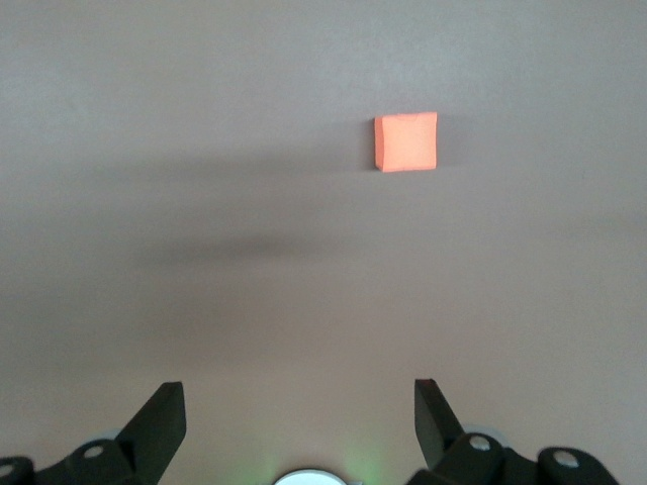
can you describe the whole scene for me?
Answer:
a small orange block sits on a plain greyish surface, with soft shadows around it. two black gripper fingers poke in from the bottom corners, and there's a pale rounded thing between them at the bottom edge. nothing else is on the surface.
Could you work out the distance between the orange block at <407, 141> and the spot at pixel <306, 329>? Roughly is fine. Don't use digits.
Answer:
Thirty centimetres
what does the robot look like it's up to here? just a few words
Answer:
probably reaching for a small block
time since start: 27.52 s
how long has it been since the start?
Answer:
it's been 27.52 s since the start.
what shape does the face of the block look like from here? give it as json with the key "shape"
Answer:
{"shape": "square"}
